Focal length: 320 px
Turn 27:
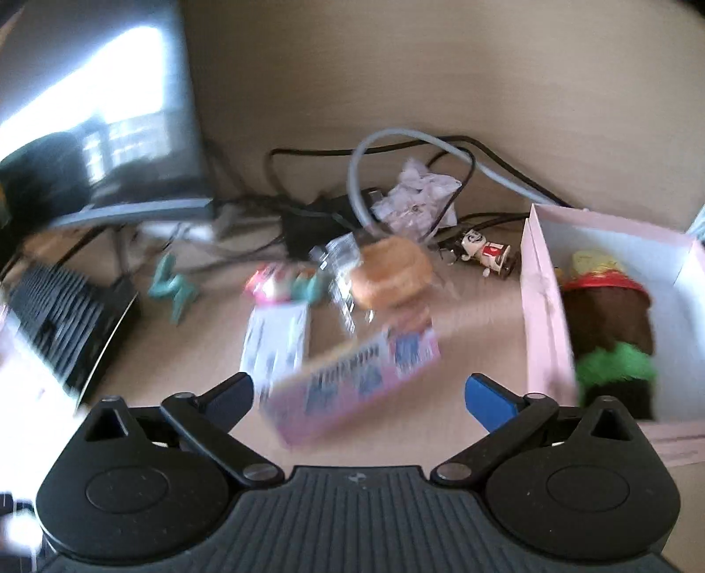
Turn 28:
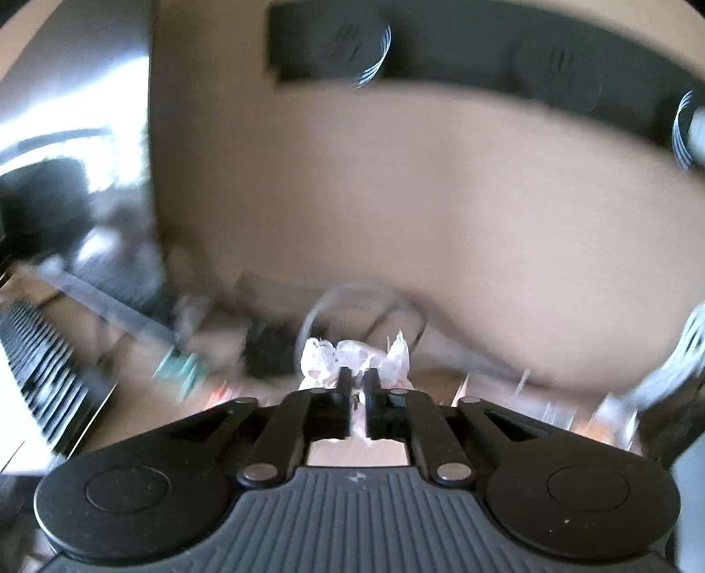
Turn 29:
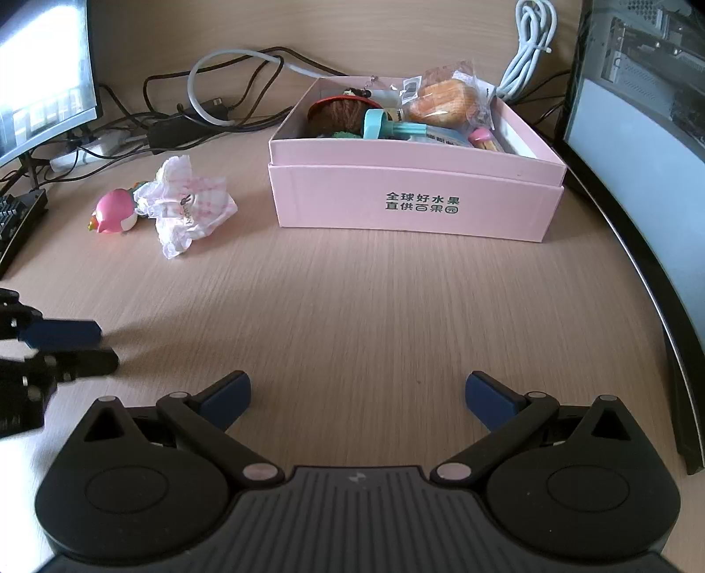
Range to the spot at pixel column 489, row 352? About 0.168 m.
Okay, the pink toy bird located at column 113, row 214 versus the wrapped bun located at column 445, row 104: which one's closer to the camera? The pink toy bird.
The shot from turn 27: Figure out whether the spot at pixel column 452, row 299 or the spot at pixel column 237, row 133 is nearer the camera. The spot at pixel column 452, row 299.
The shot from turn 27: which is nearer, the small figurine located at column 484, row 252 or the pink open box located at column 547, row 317 The pink open box.
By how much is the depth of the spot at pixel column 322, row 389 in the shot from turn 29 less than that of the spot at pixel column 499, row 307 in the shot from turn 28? 0.142 m.
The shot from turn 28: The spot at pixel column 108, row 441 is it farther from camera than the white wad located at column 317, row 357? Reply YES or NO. YES.
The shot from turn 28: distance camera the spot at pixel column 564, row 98 About 0.156 m.
